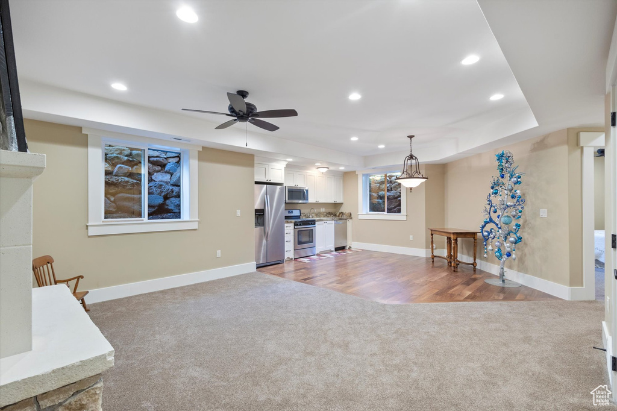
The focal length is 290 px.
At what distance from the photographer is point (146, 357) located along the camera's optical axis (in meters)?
2.43

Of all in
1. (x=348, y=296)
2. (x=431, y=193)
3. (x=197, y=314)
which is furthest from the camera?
(x=431, y=193)

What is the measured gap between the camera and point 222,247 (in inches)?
204

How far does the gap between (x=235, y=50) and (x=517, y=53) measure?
2.13 meters

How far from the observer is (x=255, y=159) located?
596 centimetres

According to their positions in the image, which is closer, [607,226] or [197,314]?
[607,226]

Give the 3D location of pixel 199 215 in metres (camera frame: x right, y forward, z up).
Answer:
(-1.81, 4.88, -0.17)

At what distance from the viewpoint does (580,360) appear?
7.74 feet

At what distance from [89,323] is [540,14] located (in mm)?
2579

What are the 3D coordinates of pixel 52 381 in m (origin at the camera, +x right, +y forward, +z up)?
(-0.69, 0.79, -0.47)

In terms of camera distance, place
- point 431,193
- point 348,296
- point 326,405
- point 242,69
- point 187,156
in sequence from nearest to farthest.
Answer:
1. point 326,405
2. point 242,69
3. point 348,296
4. point 187,156
5. point 431,193

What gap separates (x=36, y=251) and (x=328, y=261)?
484 cm

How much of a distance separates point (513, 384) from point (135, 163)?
5.00 meters

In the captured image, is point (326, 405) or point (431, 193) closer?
point (326, 405)

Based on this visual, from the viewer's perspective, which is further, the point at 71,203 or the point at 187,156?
the point at 187,156

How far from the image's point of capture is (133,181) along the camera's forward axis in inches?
171

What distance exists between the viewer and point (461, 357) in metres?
2.42

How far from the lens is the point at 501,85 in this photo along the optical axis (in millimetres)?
3180

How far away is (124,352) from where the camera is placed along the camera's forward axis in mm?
2496

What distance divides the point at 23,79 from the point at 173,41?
1.97 m

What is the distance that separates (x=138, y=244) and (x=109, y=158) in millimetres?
1279

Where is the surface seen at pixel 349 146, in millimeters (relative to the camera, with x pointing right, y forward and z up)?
(890, 6418, 1285)

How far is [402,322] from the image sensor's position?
10.2 feet
